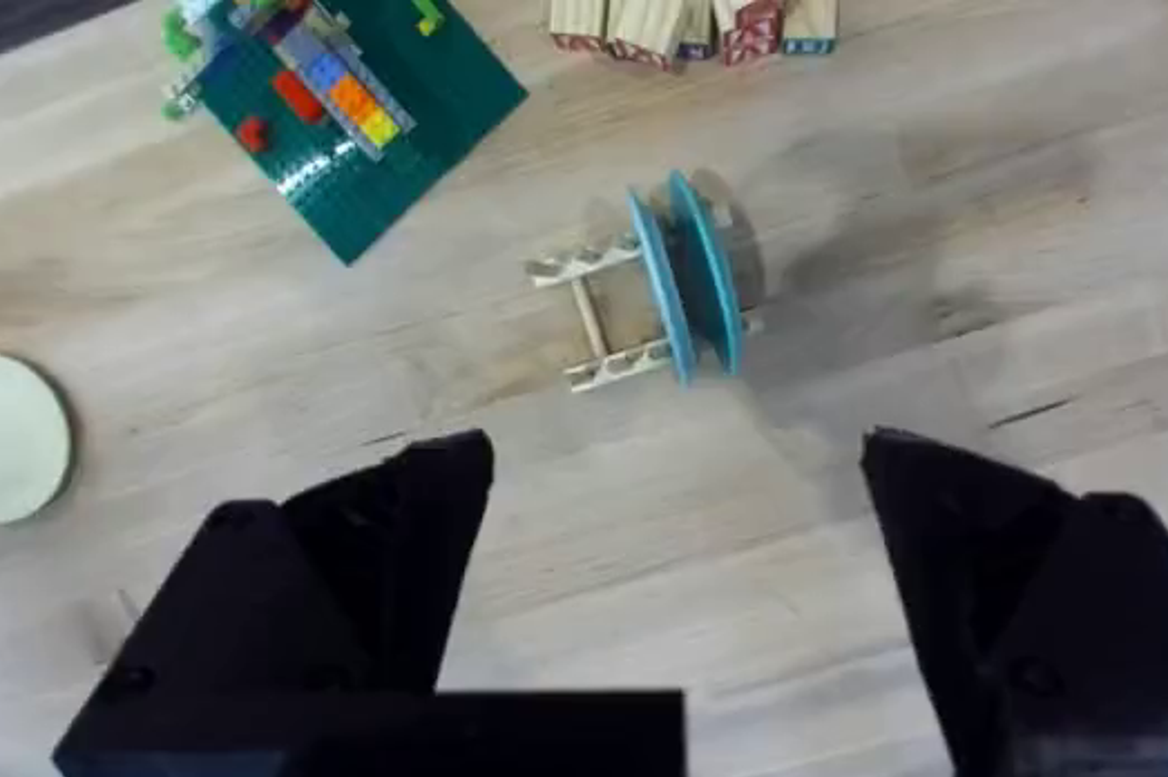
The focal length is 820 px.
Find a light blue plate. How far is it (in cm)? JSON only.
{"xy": [644, 222], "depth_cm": 40.6}
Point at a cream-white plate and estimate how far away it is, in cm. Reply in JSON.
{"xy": [7, 427], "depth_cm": 55.0}
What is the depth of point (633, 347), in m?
0.51
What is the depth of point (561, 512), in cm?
52.6
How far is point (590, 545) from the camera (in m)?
0.53
